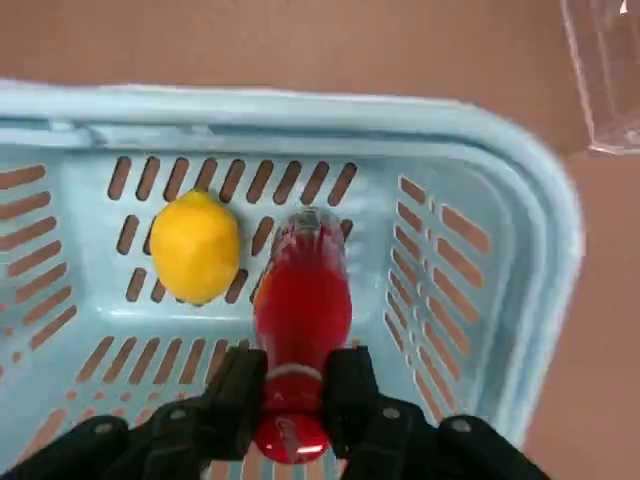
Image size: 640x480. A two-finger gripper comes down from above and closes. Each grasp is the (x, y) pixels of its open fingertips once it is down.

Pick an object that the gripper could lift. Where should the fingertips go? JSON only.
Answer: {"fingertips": [[151, 260], [251, 225]]}

